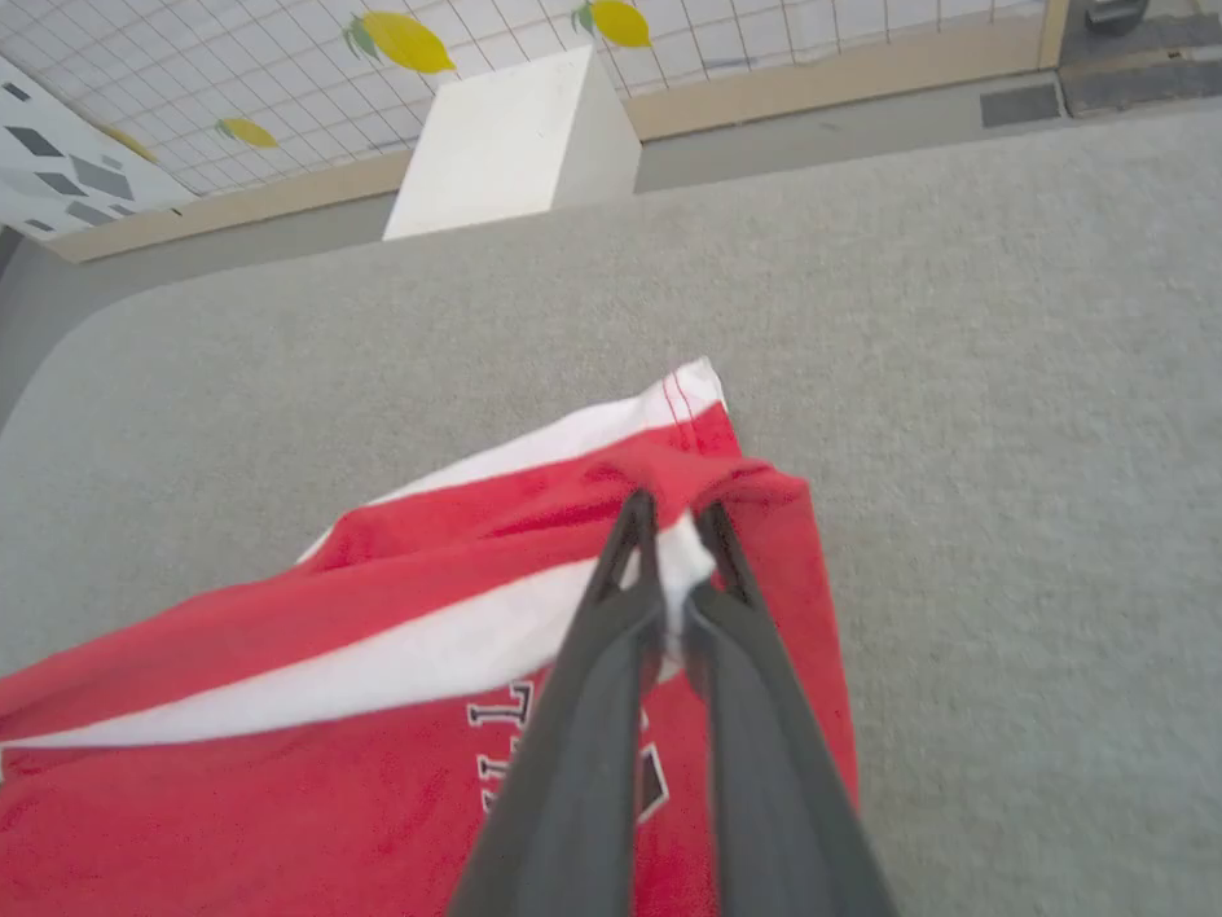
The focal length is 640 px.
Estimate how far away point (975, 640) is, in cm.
15.3
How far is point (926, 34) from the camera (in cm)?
57.4
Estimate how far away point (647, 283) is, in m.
0.238
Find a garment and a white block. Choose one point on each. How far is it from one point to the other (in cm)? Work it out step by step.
Garment: pixel (254, 753), depth ≈ 19.5 cm
White block: pixel (530, 148), depth ≈ 62.6 cm
Difference across the image ≈ 39.1 cm
Depth difference = 62.6 − 19.5 = 43.1 cm
Distance = √(difference across the image² + depth difference²) = √(39.1² + 43.1²) = 58.2 cm
